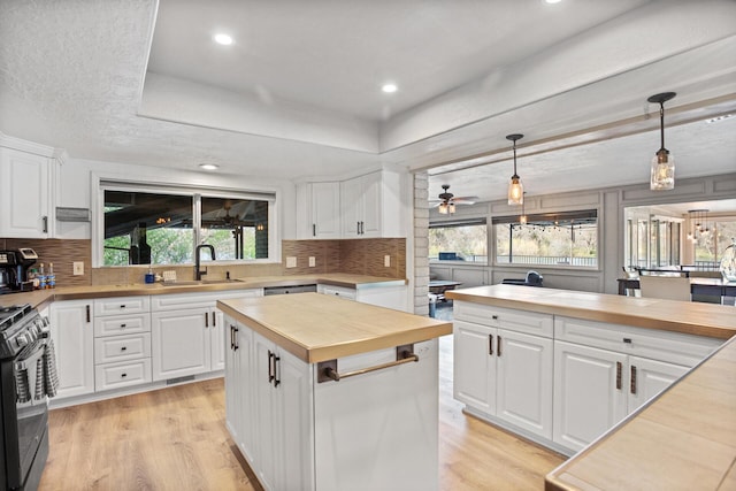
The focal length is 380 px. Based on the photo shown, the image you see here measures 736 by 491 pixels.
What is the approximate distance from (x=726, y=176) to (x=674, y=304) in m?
5.03

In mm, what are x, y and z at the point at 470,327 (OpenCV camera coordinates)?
(732, 580, 2727)

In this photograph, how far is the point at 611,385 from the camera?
2031 mm

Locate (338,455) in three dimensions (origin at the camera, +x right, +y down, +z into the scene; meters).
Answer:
(-0.11, 0.81, 1.48)

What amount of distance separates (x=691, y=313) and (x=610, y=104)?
1.24 m

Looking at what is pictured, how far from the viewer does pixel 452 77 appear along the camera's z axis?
251 centimetres

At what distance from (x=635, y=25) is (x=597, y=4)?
0.22 meters

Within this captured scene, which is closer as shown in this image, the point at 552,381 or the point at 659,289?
the point at 552,381

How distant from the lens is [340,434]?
1.49 meters

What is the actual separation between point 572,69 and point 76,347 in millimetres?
4023

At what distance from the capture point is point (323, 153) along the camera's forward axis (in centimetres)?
344

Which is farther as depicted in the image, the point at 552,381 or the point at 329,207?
the point at 329,207

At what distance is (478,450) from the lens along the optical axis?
2357mm

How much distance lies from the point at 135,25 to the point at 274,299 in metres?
1.62

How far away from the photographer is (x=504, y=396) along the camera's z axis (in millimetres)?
2529

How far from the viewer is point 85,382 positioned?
3.15 meters

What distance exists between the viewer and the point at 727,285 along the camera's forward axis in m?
4.29

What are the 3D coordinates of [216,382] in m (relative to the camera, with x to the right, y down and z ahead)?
(-1.43, 1.29, 3.63)

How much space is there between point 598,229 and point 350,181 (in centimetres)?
523

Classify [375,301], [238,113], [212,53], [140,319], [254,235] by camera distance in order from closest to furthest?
1. [212,53]
2. [238,113]
3. [140,319]
4. [375,301]
5. [254,235]

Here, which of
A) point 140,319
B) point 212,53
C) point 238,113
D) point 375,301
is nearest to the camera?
point 212,53

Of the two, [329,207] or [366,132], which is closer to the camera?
[366,132]

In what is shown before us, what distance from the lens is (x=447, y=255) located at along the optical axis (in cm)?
1006
